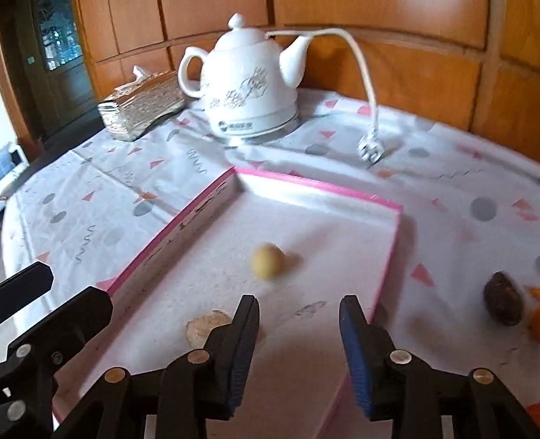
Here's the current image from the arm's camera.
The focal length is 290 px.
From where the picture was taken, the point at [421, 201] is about 26 centimeters away.
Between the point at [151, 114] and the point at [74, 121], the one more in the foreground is the point at [151, 114].
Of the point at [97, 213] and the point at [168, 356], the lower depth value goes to the point at [168, 356].
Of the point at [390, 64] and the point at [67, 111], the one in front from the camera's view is the point at [390, 64].
